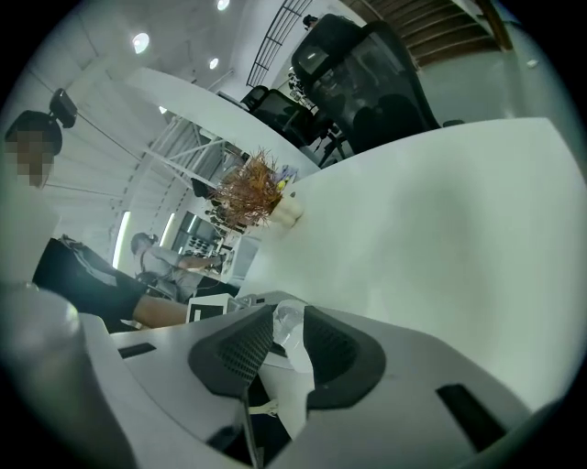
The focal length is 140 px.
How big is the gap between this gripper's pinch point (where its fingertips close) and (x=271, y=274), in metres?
0.31

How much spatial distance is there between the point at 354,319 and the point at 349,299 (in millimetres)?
127

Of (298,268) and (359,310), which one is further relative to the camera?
(298,268)

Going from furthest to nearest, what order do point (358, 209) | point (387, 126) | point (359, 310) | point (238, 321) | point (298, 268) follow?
point (387, 126), point (298, 268), point (358, 209), point (359, 310), point (238, 321)

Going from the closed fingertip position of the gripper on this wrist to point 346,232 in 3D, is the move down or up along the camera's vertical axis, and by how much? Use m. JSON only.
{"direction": "up", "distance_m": 0.062}

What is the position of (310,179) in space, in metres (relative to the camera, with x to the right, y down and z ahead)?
(0.067, -0.204, 0.473)

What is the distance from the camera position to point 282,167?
120.1cm

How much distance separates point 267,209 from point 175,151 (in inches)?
67.53

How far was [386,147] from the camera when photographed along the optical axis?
24.0 cm

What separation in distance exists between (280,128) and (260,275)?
1397 millimetres

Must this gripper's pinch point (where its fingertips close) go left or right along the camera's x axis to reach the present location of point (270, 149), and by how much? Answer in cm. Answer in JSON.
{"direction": "left", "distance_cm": 18.6}

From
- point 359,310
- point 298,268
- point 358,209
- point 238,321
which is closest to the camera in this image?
point 238,321

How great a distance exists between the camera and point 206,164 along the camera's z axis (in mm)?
1300

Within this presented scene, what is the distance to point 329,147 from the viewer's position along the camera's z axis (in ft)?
4.27

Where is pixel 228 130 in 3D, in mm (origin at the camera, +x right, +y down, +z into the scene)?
(-532, -900, 939)

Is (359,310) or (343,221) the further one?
(343,221)

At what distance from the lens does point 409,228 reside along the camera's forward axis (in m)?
0.16

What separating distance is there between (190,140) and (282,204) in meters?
1.92

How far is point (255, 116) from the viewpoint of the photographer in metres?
1.11

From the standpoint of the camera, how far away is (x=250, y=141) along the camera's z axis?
3.369 feet

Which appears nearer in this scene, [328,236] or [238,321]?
[238,321]

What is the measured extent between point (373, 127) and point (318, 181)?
45.1 cm

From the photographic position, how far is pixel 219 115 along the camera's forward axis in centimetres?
84.6

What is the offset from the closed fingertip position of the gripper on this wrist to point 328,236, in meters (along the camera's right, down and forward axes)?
(0.084, -0.053, 0.177)

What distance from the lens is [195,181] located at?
1.09 m

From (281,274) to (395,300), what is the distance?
27.9 cm

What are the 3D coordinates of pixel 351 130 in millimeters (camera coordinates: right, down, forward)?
(301, -536, 563)
